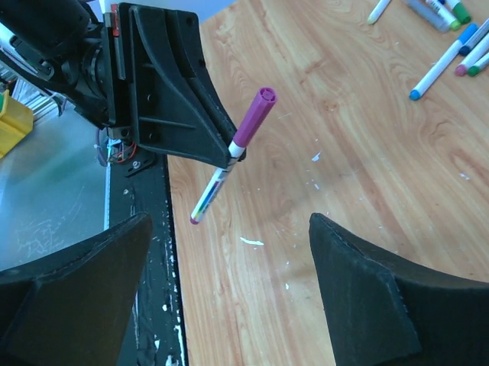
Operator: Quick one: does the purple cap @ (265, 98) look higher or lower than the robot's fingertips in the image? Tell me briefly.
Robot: In the image, the purple cap @ (265, 98) appears higher than the robot's fingertips.
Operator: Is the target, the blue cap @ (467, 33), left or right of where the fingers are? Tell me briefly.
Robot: Right!
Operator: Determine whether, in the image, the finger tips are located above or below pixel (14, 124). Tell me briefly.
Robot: The finger tips appear below pixel (14, 124) in the image.
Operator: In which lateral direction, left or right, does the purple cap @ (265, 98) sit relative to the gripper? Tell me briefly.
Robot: That's right.
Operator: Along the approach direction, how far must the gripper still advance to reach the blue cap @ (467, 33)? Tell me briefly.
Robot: Estimated 11.6 inches.
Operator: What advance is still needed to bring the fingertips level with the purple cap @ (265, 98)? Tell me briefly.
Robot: The purple cap @ (265, 98) is 2.6 inches ahead.
